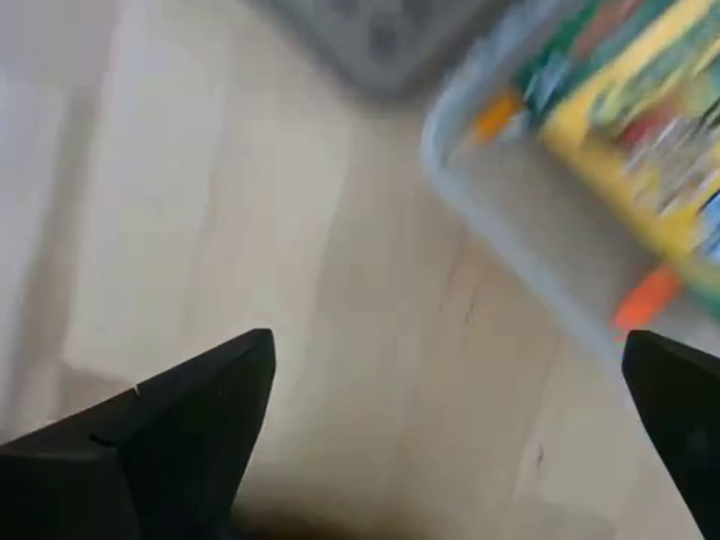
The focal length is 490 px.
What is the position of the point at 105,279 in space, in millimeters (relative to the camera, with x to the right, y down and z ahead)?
(-101, 4, 203)

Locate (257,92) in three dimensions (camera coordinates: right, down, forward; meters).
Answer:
(-0.038, -0.067, 0.186)

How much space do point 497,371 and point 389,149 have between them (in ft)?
0.31

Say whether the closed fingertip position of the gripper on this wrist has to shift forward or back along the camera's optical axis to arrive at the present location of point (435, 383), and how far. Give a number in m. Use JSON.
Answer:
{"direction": "forward", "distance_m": 0.083}

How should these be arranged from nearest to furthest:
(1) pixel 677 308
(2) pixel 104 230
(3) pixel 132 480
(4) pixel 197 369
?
1. (3) pixel 132 480
2. (4) pixel 197 369
3. (1) pixel 677 308
4. (2) pixel 104 230

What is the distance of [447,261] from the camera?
7.29 inches

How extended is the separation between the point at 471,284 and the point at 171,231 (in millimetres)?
119

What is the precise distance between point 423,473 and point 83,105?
197 millimetres

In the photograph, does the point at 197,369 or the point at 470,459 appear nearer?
the point at 197,369

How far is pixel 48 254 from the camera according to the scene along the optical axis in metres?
0.20

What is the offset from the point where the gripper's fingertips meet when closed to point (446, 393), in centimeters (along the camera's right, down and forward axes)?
(1.5, 2.9, 8.3)

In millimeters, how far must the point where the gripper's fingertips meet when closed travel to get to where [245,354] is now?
43

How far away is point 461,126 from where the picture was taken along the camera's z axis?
17.8 centimetres

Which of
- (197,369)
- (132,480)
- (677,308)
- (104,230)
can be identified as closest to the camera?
(132,480)

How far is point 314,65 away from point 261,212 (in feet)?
0.19

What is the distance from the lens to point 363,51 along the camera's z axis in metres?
0.18

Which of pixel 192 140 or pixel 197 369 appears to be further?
pixel 192 140

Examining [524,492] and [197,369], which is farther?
[524,492]

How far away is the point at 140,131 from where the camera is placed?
193mm

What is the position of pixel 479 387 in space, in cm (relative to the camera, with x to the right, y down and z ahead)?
(4.8, 4.7, 18.9)

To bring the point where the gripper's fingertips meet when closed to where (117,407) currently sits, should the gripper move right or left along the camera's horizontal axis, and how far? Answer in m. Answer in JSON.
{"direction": "left", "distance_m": 0.054}

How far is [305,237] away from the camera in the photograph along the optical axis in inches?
7.51

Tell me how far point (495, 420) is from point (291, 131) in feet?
0.45

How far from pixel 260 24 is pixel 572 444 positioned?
0.20 meters

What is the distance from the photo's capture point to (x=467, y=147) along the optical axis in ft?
0.59

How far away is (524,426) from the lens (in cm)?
18.9

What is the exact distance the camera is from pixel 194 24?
18.6cm
